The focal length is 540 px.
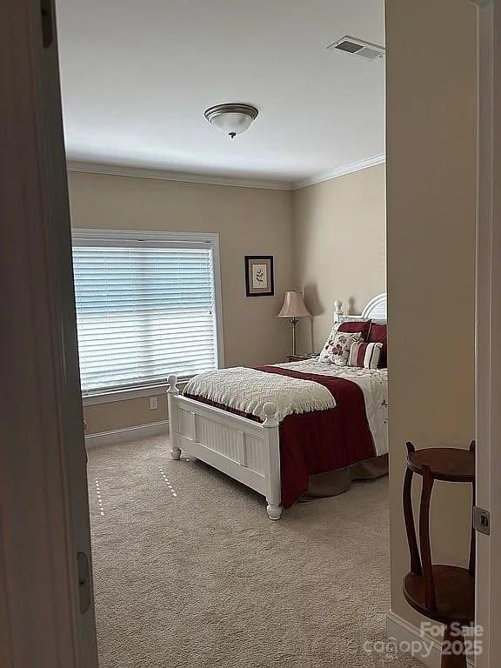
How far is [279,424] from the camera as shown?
11.7 feet

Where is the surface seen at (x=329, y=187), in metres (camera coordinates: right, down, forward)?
(0.87, -1.61, 5.95)

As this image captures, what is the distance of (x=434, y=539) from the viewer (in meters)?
2.12

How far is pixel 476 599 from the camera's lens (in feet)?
4.47

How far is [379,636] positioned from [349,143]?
3849mm

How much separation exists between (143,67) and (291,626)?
9.67ft

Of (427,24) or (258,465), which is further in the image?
(258,465)

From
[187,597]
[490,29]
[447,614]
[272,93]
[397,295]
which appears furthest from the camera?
[272,93]

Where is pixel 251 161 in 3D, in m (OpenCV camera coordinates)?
(0.01, -1.68, 5.27)

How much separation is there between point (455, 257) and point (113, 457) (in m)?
3.87

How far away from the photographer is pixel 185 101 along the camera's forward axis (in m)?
3.53

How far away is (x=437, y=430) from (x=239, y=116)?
8.56 ft

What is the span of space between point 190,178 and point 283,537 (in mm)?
3844

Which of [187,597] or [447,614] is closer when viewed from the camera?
[447,614]

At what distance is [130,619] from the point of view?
251 centimetres

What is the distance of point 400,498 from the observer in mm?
2236

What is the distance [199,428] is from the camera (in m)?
4.45

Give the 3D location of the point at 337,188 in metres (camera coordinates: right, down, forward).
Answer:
(0.93, -1.57, 5.84)

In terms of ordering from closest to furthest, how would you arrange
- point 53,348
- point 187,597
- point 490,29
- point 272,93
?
point 53,348 < point 490,29 < point 187,597 < point 272,93

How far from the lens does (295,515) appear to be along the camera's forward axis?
141 inches

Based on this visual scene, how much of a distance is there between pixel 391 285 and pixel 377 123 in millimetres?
2516

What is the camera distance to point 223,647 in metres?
2.28

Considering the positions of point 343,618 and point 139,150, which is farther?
point 139,150
